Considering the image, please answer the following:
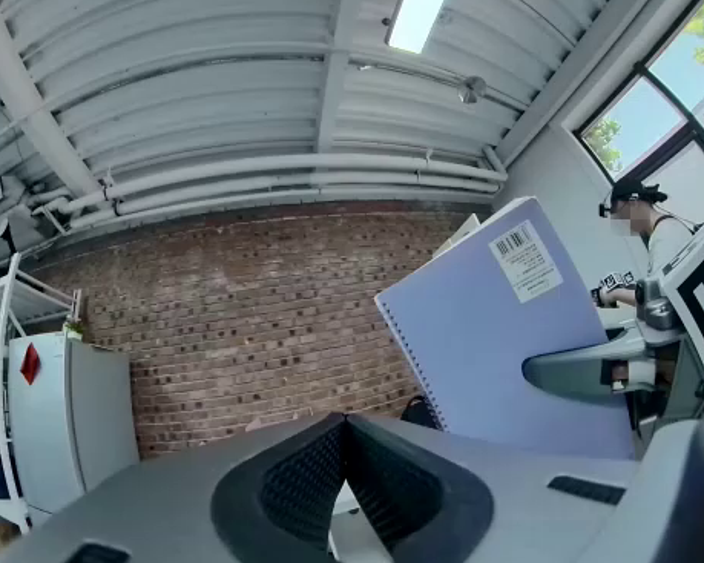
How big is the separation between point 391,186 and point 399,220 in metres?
0.29

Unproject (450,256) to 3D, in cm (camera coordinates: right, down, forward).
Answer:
(8.8, -2.3, 19.9)

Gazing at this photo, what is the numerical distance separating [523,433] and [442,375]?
0.307 ft

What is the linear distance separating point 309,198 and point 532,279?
1.84 meters

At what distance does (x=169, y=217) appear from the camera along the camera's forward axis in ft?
5.04

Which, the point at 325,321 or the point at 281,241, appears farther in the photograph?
the point at 281,241

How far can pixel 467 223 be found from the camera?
1402 mm

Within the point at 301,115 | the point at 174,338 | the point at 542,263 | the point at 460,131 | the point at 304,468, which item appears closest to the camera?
the point at 304,468

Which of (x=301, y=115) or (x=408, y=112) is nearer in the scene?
(x=301, y=115)

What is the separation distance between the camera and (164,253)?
1.43 m

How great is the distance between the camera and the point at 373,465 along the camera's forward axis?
0.08 meters

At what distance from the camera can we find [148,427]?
98.6 centimetres

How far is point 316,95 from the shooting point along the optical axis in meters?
1.36

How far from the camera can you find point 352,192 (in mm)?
1804

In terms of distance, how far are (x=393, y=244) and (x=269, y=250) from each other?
961 millimetres

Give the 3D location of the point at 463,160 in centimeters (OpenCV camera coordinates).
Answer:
(114.7, -126.5, 214.0)

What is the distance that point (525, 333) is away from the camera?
0.522 ft

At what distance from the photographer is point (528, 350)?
0.517 ft

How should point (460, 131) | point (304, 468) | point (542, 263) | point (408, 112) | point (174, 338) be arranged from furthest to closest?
point (460, 131), point (408, 112), point (174, 338), point (542, 263), point (304, 468)

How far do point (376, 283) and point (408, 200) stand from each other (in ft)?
3.12

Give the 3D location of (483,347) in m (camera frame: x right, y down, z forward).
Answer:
(0.116, 0.057, 0.183)

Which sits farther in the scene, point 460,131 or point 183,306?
point 460,131

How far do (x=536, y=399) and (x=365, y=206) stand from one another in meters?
1.96
